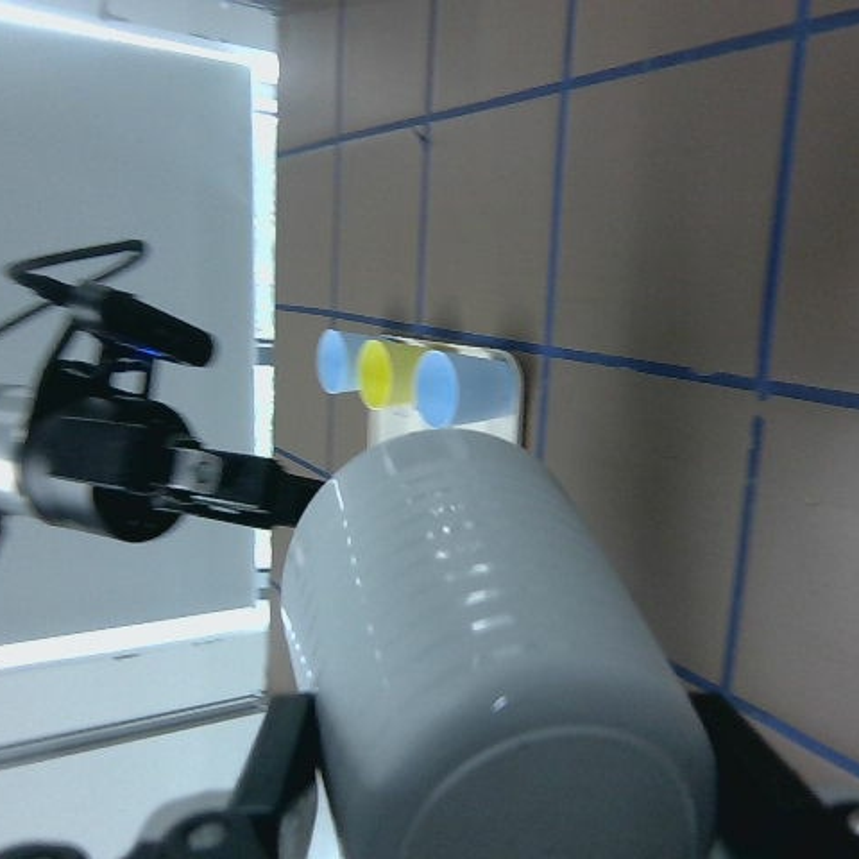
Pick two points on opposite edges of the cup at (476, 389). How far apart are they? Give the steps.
True span ≈ 10.0 cm
Edge pixels: (416, 389), (514, 389)
Apparent span = 514 - 416 = 98 px
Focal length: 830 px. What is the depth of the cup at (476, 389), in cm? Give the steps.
Distance from the camera = focal length · true span / apparent span = 830 · 10.0 / 98 = 84.7 cm
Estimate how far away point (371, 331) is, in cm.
109.5
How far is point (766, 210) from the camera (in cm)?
58.4
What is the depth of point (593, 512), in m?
0.75
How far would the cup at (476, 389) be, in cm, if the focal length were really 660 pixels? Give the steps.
Distance from the camera = focal length · true span / apparent span = 660 · 10.0 / 98 = 67.3 cm
